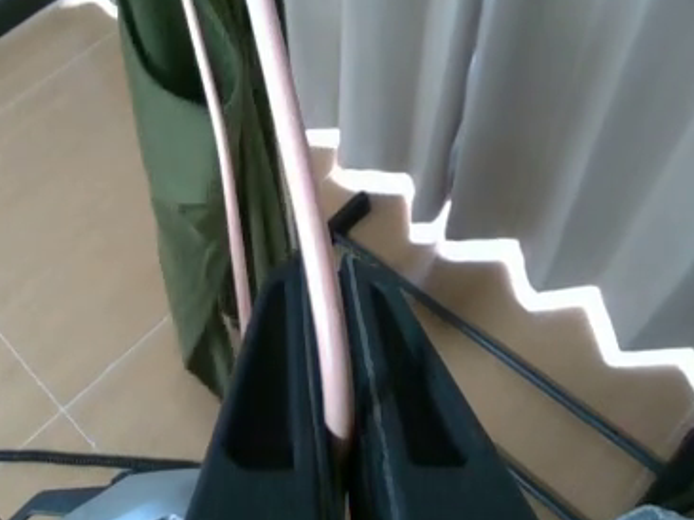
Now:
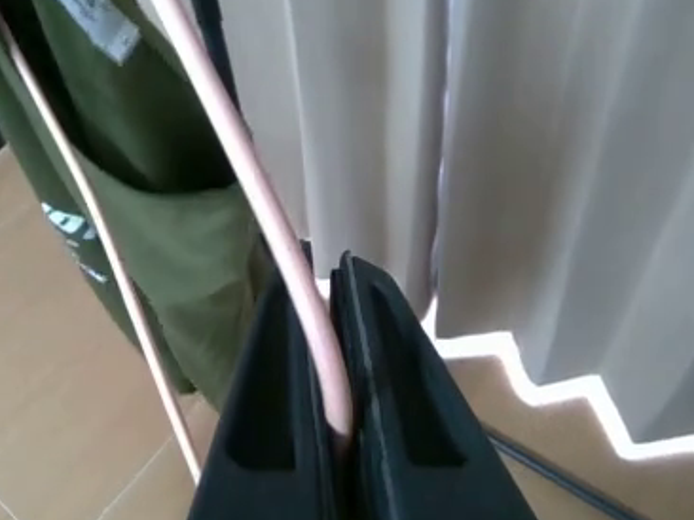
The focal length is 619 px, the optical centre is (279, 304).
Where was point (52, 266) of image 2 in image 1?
[83, 136]
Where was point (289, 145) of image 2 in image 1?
[323, 27]
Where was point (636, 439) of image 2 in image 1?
[623, 348]
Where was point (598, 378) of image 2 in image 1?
[596, 289]
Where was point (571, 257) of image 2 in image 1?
[586, 162]
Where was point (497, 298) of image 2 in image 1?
[508, 204]
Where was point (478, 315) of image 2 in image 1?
[488, 224]
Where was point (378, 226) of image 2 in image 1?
[404, 117]
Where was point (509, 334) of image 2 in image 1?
[515, 242]
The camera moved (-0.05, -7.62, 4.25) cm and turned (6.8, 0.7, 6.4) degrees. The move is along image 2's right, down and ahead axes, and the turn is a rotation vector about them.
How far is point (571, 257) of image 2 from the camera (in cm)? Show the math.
Match in image 1: (586, 162)
Lens distortion: small
Without the rotation = (586, 162) rotated by (-6.8, -0.7, -6.4) degrees = (557, 206)
Disparity in y = 206 - 257 = -51 px
Pixels from centre = 206 - 304 = -98 px
Depth = (focal length * move down - pixels from centre * move ahead) / disparity = (619 * (-7.62) - (-98) * 4.25) / (-51) = (-4716.78 - (-416.5)) / (-51) = -4300.28 / (-51) = 84.3 cm
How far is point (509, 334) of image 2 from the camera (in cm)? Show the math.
Match in image 1: (515, 242)
Lens distortion: small
Without the rotation = (515, 242) rotated by (-6.8, -0.7, -6.4) degrees = (501, 290)
Disparity in y = 290 - 334 = -44 px
Pixels from centre = 290 - 304 = -14 px
Depth = (focal length * move down - pixels from centre * move ahead) / disparity = (619 * (-7.62) - (-14) * 4.25) / (-44) = (-4716.78 - (-59.5)) / (-44) = -4657.28 / (-44) = 105.8 cm
